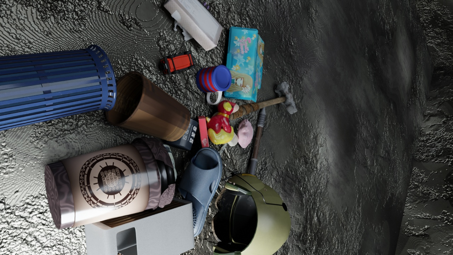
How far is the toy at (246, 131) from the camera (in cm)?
106.1
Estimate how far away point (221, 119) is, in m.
0.943
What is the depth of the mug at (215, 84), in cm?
95.9
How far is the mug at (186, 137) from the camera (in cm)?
89.5
